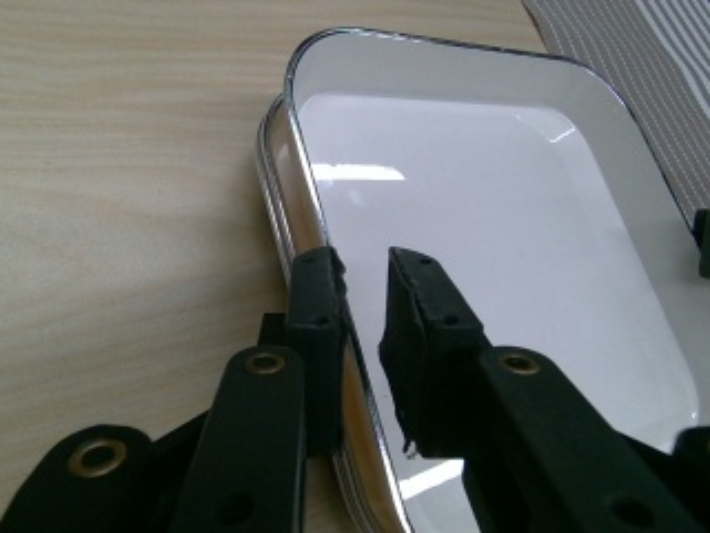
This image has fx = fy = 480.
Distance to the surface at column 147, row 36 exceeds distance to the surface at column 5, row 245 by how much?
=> About 4.7 centimeters further away.
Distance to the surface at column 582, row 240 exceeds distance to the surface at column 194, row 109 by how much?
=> About 3.6 centimeters further away.
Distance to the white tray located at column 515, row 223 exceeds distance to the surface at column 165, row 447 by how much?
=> About 12.8 centimeters further away.
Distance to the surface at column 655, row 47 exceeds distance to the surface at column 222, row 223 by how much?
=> About 22.7 centimeters further away.
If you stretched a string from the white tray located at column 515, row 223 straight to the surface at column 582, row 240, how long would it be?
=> About 3.0 centimeters.
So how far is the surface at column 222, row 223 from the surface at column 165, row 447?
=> Looks like 9.8 centimeters.
